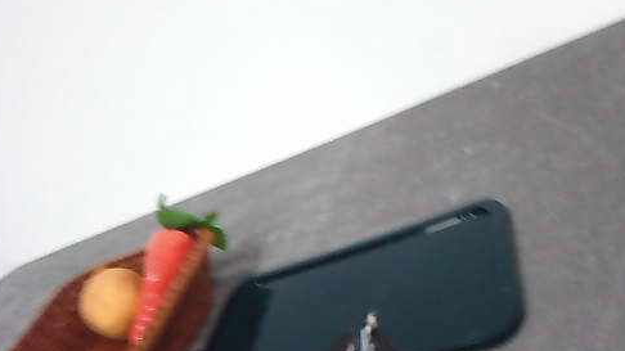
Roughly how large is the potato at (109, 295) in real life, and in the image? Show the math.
Physical size ≈ 6.2 cm
Edge pixels: (99, 333), (117, 267)
Size in pixels = √((117 − 99)² + (333 − 267)²) = 68 px
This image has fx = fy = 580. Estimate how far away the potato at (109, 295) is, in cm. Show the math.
Distance = focal length × physical size ÷ size in pixels = 580 × 6.2 ÷ 68 = 52.9 cm
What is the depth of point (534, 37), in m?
0.70
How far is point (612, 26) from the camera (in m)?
0.68
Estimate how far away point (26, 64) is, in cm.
78.1
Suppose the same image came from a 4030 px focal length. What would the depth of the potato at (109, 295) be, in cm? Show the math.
Distance = focal length × physical size ÷ size in pixels = 4030 × 6.2 ÷ 68 = 367.4 cm
